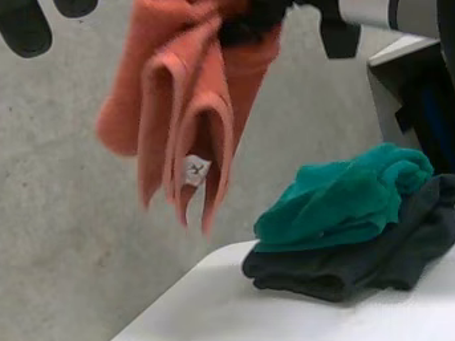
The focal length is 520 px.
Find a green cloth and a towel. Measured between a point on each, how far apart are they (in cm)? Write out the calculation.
Green cloth: pixel (338, 202), depth ~ 60.2 cm
Towel: pixel (332, 275), depth ~ 59.3 cm
Difference in the image plane ~ 8.3 cm
Depth difference = 60.2 - 59.3 = 0.9 cm
Straight-line distance = sqrt(difference in the image plane**2 + depth difference**2) = sqrt(8.3**2 + 0.9**2) = 8.3 cm
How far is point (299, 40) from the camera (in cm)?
140.8
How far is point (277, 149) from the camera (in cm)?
122.2
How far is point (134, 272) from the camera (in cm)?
83.8
